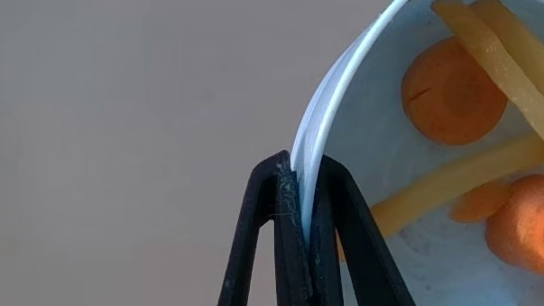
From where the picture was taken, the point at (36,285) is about 24.7 cm away.
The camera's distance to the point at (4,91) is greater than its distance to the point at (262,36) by 4.9 cm.
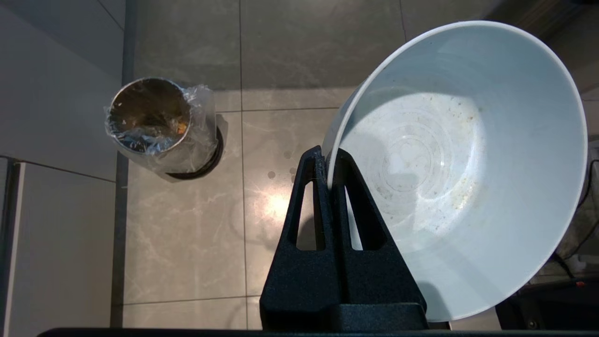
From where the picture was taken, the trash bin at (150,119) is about 80.9 cm away.
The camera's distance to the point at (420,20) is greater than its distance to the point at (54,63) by 47.0 cm.
